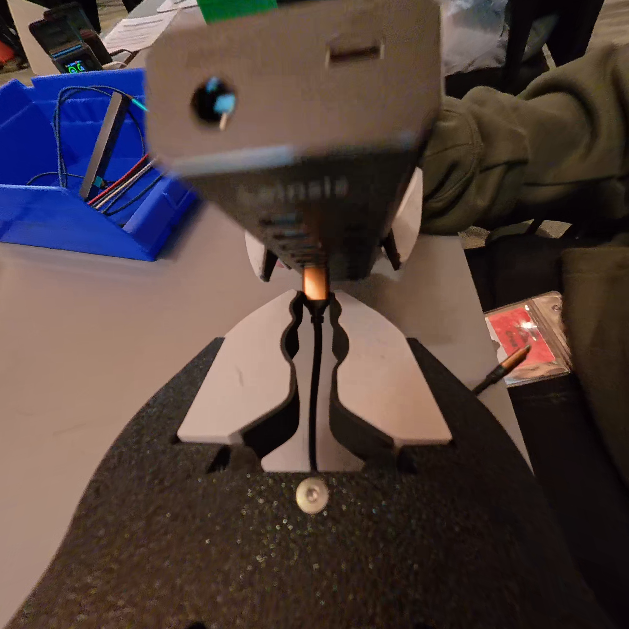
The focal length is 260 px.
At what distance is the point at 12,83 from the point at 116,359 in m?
0.434

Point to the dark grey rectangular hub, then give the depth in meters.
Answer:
(299,112), 0.042 meters

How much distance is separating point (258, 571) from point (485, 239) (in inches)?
16.26

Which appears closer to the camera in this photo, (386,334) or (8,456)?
(386,334)

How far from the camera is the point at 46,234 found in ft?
0.965

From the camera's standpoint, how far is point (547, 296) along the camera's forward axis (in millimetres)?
250

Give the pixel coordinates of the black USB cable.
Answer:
(314,391)

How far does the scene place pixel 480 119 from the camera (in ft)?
0.691

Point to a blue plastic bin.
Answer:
[68, 190]

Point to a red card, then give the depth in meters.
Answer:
(524, 337), 0.241 meters

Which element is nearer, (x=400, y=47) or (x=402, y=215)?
(x=400, y=47)

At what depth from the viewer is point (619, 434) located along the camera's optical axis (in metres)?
0.179

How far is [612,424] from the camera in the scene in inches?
7.20

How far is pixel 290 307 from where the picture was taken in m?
0.111

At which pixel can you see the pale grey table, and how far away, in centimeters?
[85, 340], 26.0 centimeters

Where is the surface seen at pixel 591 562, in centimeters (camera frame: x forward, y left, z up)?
(17.6, -18.5, -16.6)

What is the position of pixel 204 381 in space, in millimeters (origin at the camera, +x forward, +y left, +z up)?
(77, 32, -20)

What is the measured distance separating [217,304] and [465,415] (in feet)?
0.774

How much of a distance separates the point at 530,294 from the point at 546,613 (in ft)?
0.952

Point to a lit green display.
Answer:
(76, 67)

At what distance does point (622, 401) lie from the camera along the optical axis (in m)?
0.178

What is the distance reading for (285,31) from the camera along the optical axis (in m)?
0.042

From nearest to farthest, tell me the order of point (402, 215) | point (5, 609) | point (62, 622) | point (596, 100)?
point (62, 622)
point (402, 215)
point (5, 609)
point (596, 100)
